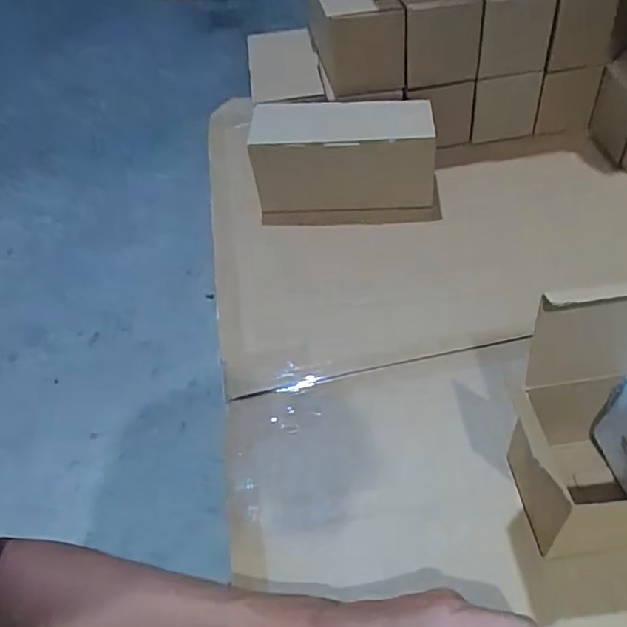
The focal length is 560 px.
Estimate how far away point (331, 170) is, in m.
0.632
